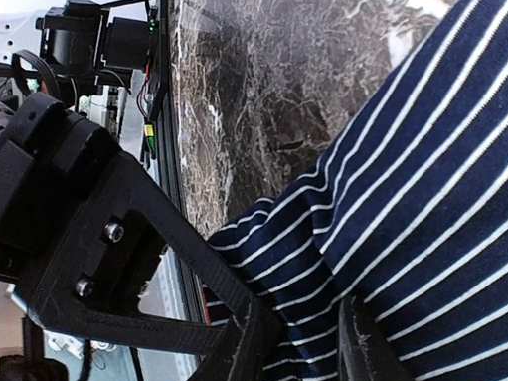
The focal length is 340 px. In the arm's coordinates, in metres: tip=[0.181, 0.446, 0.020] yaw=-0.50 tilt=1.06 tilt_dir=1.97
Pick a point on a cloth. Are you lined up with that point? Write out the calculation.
Cloth: pixel (463, 206)
Going straight down, the gripper lands at: (310, 326)
Gap right in the image ≈ 0.047 m
Gap up in the image ≈ 0.037 m
Image right, in the arm's axes = (cos(yaw), sin(yaw)) = (cos(-0.50), sin(-0.50)) = (0.878, -0.479)
Image up, in the arm's axes = (-sin(yaw), cos(yaw)) = (0.479, 0.878)
Move = gap right · image right + gap up · image up = 0.047 · (0.878, -0.479) + 0.037 · (0.479, 0.878) = (0.059, 0.010) m
Goal = tip + move = (0.181, 0.446) + (0.059, 0.010) = (0.240, 0.456) m
Distance to move = √(0.059² + 0.010²) = 0.060 m
Lined up (within 0.02 m)? 0.060 ≥ 0.02, so no
